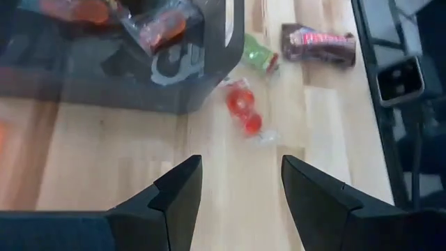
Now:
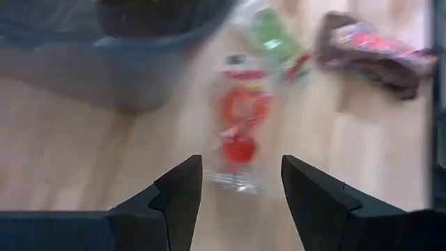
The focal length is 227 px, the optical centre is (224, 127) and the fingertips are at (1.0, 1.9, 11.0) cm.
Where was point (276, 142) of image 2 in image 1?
[271, 114]
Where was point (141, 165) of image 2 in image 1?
[198, 142]
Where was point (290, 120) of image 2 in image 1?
[276, 99]
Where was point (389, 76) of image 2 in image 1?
[332, 55]
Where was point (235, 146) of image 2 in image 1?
[246, 122]
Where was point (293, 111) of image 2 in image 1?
[276, 92]
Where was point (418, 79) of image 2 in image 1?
[349, 53]
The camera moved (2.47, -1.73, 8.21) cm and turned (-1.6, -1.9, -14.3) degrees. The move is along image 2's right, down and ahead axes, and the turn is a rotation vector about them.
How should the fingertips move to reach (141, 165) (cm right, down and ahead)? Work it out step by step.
Match in image 1: (198, 142)
Lens distortion: small
With the camera's turn undone = (198, 142) rotated by (1.6, 1.9, 14.3) degrees = (203, 130)
Shift in x = 203 - 141 = 62 px
Pixels from centre = 203 - 224 = -21 px
Depth = (focal length * move right - pixels from centre * move ahead) / shift = (227 * 2.47 - (-21) * 8.21) / 62 = (560.69 - (-172.41)) / 62 = 733.1 / 62 = 11.8 cm
Right of the camera = (x - centre x) * depth / focal length = (141 - 224) * 11.8 / 227 = -4.3 cm
Down from the camera = (y - centre y) * depth / focal length = (165 - 127) * 11.8 / 227 = 2.0 cm
Offset = (right, down, depth) - fingertips = (-4.3, 2.0, 11.8) - (1.0, 1.9, 11.0) = (-5.3, 0.1, 0.8) cm
Between the fingers? no
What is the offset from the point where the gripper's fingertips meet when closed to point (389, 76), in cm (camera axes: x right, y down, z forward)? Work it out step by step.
Match in image 1: (332, 55)
Lens distortion: small
With the camera's turn undone = (332, 55) rotated by (1.6, 1.9, 14.3) degrees = (358, 77)
Shift in x = 358 - 389 = -31 px
Pixels from centre = 358 - 224 = 134 px
Depth = (focal length * move right - pixels from centre * move ahead) / shift = (227 * 2.47 - 134 * 8.21) / (-31) = (560.69 - 1100.14) / (-31) = -539.45 / (-31) = 17.4 cm
Right of the camera ≈ 12.9 cm
Down from the camera ≈ -4.0 cm
Offset = (right, down, depth) - fingertips = (12.9, -4.0, 17.4) - (1.0, 1.9, 11.0) = (11.9, -5.9, 6.4) cm
Between the fingers? no
